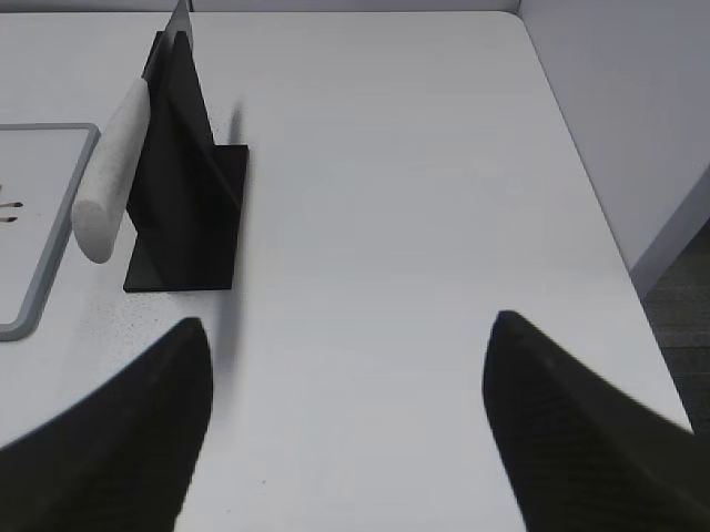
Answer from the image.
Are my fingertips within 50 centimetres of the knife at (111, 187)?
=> Yes.
